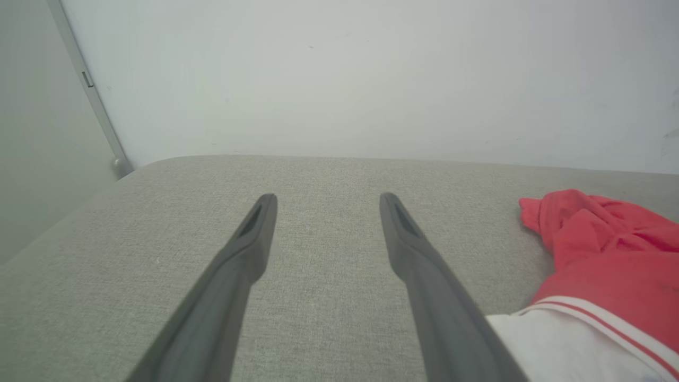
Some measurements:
Checking: how far is the garment seen at (605, 265) from my camera right now? A rough figure will do. Spell it out.

Seventeen centimetres.

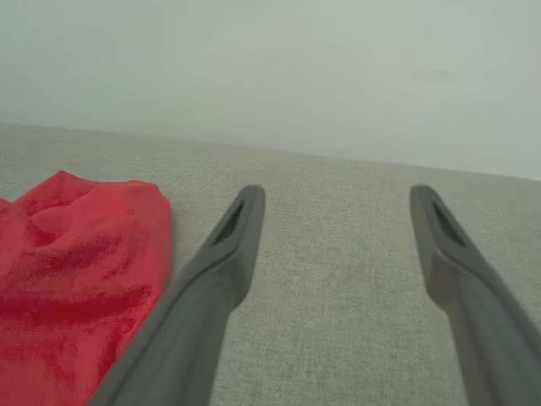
Checking: how far is the pale wall seen at (334, 20) from my camera right now? A rough figure will do. Spell it out.

Fifty-two centimetres.

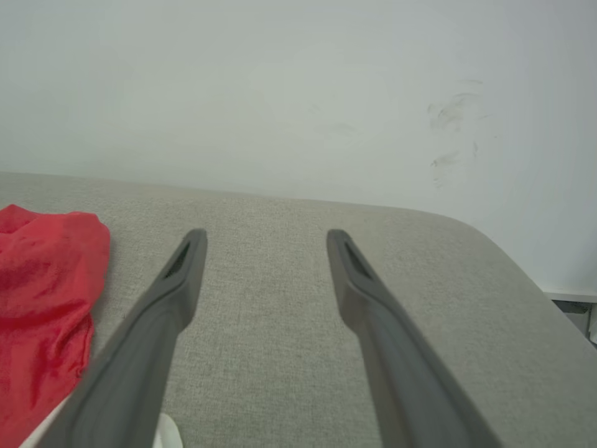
Checking: how far is the spot at pixel (379, 239) from my camera right now? A rough figure will do. Spell it out.

Thirty-seven centimetres.

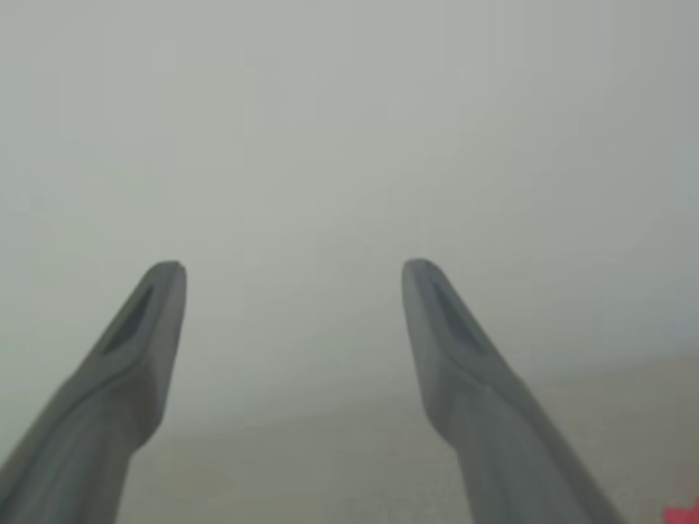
Checking: how far is the spot at pixel (318, 316) from my camera right now? A rough figure will do. Spell it out.

Sixty-two centimetres.

